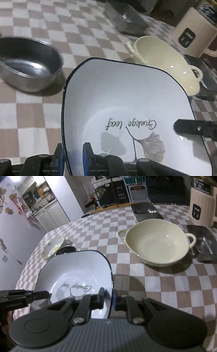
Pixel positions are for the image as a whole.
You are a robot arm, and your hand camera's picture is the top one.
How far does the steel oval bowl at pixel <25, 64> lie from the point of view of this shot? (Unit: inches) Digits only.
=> 11.2
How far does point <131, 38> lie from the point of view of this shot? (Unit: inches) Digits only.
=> 20.4
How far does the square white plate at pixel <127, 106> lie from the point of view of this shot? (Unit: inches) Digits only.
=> 8.5
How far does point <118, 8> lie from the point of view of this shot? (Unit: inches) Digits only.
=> 22.6
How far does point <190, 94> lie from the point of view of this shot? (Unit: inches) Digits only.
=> 15.2
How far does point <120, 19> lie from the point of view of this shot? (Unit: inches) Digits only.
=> 19.0
